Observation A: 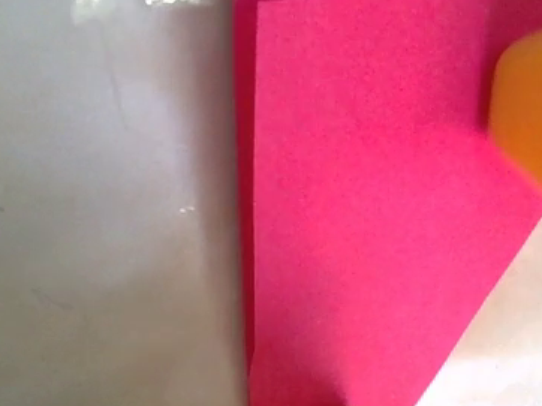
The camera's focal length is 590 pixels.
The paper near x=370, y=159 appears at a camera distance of 0.079 m.
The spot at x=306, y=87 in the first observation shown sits 0.072 m from the camera.
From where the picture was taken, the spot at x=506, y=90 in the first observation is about 0.080 m away.
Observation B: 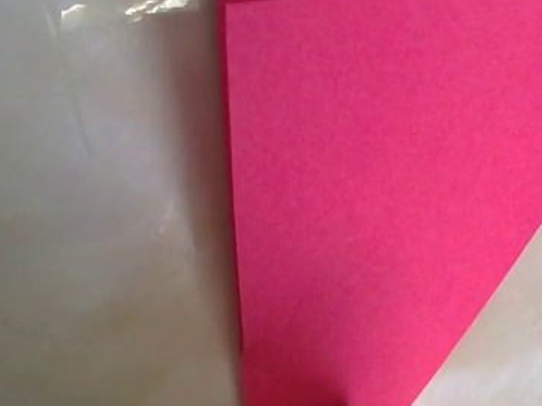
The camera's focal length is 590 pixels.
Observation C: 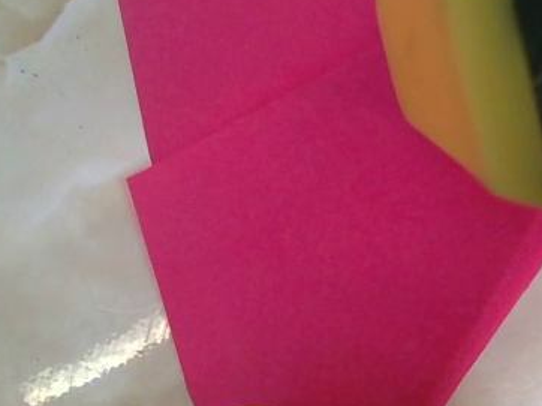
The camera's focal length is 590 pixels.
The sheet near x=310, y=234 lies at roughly 0.100 m from the camera.
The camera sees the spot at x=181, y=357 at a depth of 0.109 m.
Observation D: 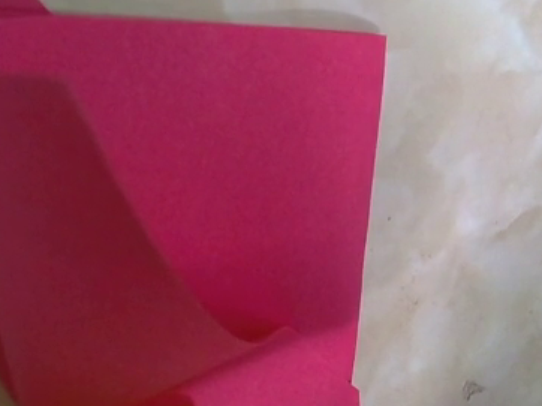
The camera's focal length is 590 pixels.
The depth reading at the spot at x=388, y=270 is 0.115 m.
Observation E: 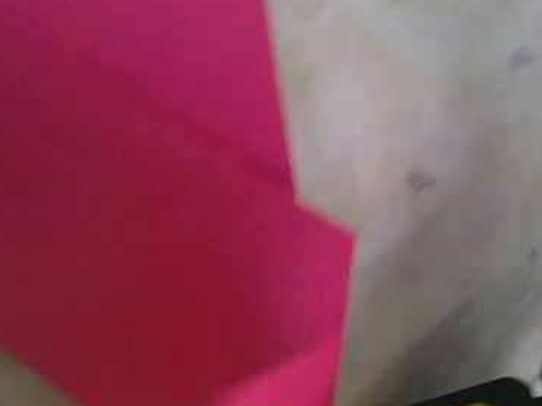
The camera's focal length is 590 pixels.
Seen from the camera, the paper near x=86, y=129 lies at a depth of 0.089 m.
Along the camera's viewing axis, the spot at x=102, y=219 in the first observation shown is 0.066 m out.
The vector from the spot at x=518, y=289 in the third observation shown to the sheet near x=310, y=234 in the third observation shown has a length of 0.039 m.
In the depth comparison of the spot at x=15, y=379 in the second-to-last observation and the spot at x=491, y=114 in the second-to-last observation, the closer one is the spot at x=15, y=379 in the second-to-last observation.
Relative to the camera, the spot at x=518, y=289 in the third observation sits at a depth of 0.102 m.
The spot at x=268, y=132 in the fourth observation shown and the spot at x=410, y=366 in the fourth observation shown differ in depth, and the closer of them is the spot at x=268, y=132 in the fourth observation shown.
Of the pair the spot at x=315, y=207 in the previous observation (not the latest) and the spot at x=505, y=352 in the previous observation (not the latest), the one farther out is the spot at x=505, y=352 in the previous observation (not the latest).
